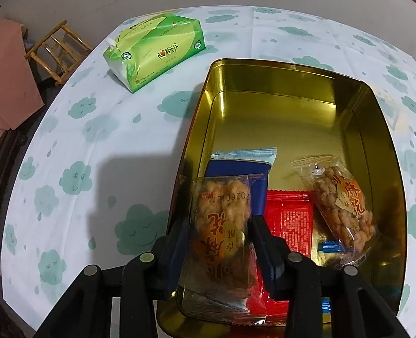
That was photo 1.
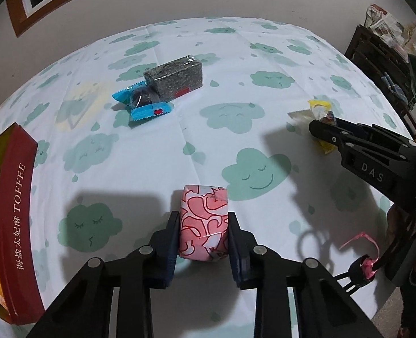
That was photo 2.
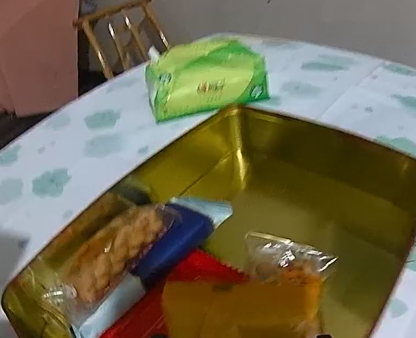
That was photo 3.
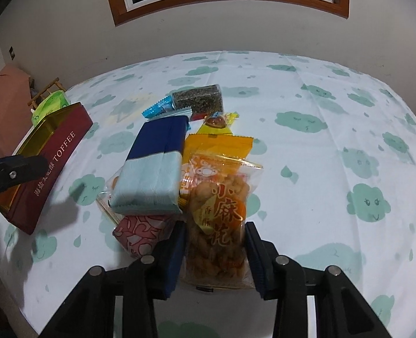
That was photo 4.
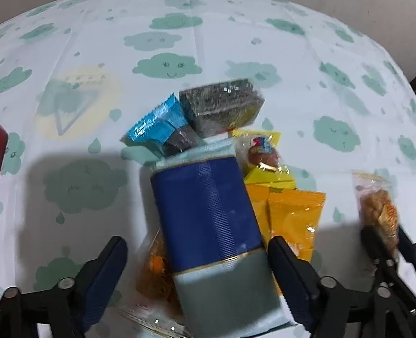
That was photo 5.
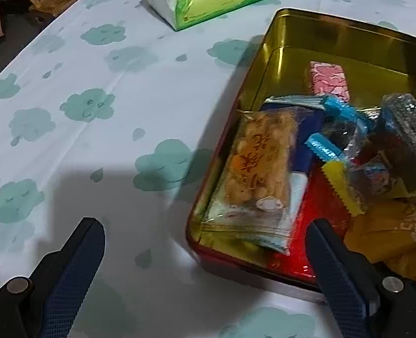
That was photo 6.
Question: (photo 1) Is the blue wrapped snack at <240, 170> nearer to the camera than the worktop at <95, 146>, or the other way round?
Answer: blue wrapped snack

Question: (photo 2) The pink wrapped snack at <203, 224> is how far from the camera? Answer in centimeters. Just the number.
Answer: 10.3

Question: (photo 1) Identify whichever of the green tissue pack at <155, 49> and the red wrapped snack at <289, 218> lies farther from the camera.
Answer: green tissue pack

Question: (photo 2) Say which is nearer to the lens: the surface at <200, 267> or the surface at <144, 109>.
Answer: surface at <200, 267>

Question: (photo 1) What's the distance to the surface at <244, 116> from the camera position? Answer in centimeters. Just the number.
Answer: 19.9

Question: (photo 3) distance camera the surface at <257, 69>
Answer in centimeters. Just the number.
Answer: 36.9

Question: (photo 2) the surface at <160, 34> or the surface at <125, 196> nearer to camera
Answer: surface at <125, 196>

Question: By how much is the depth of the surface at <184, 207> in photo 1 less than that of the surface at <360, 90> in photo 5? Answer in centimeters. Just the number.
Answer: 12.3

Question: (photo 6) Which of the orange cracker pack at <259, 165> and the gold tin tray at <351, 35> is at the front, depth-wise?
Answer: orange cracker pack

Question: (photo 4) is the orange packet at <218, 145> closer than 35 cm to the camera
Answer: Yes.

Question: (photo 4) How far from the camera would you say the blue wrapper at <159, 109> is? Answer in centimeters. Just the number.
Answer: 20.7

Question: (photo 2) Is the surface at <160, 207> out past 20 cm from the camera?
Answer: No.

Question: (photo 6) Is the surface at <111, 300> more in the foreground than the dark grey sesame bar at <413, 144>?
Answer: No.

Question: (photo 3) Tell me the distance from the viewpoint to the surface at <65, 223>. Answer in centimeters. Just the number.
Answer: 28.2

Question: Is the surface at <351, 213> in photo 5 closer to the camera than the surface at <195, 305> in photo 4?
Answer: No.

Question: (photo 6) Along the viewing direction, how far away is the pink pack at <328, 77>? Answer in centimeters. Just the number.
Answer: 23.7

